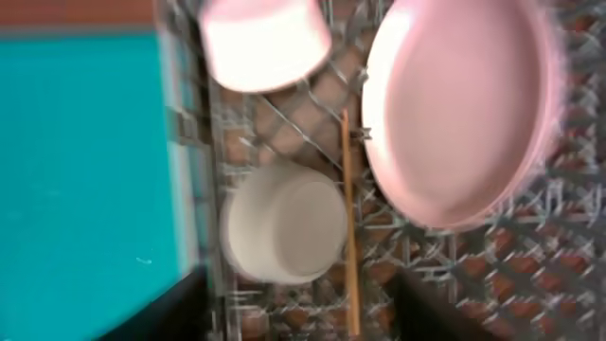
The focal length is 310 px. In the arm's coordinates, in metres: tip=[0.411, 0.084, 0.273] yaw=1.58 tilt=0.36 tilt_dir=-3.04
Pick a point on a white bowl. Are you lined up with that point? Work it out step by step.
White bowl: at (285, 213)
Spot straight below the gripper: (307, 195)
Error right in the image: about -0.018 m
Error up in the image: about -0.013 m
Image right, in the arm's axes = (cos(yaw), sin(yaw)) = (cos(1.58), sin(1.58)) = (-0.009, 1.000)
Image up, in the arm's axes = (-sin(yaw), cos(yaw)) = (-1.000, -0.009)
Move = error right * image right + error up * image up = -0.018 * (-0.009, 1.000) + (-0.013) * (-1.000, -0.009) = (0.013, -0.018) m
New position = tip + move = (0.411, 0.084) + (0.013, -0.018) = (0.424, 0.066) m
Length of the move = sqrt(0.013^2 + (-0.018)^2) = 0.022 m
Lined up (within 0.02 m)? 0.022 >= 0.02, so no
